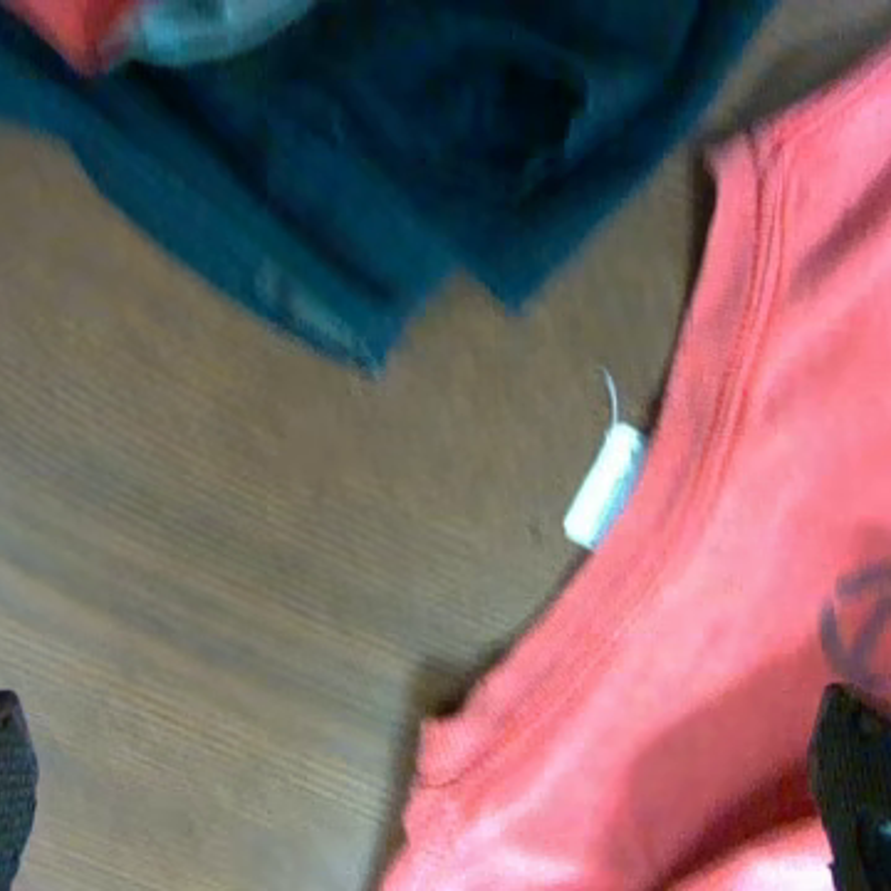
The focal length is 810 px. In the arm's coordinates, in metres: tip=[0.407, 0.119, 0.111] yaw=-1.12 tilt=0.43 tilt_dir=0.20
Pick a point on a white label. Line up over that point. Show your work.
White label: pixel (605, 493)
Going straight down, the gripper lands at: (373, 558)
Gap right in the image ≈ 0.062 m
Gap up in the image ≈ 0.016 m
Image right, in the arm's axes = (cos(yaw), sin(yaw)) = (cos(-1.12), sin(-1.12)) = (0.436, -0.900)
Image up, in the arm's axes = (-sin(yaw), cos(yaw)) = (0.900, 0.436)
Move = gap right × image right + gap up × image up = 0.062 × (0.436, -0.900) + 0.016 × (0.900, 0.436) = (0.041, -0.049) m
Target = tip + move = (0.407, 0.119) + (0.041, -0.049) = (0.448, 0.070) m
Length of the move = √(0.041² + (-0.049)²) = 0.064 m
Already lined up (within 0.02 m)? 0.064 ≥ 0.02, so no
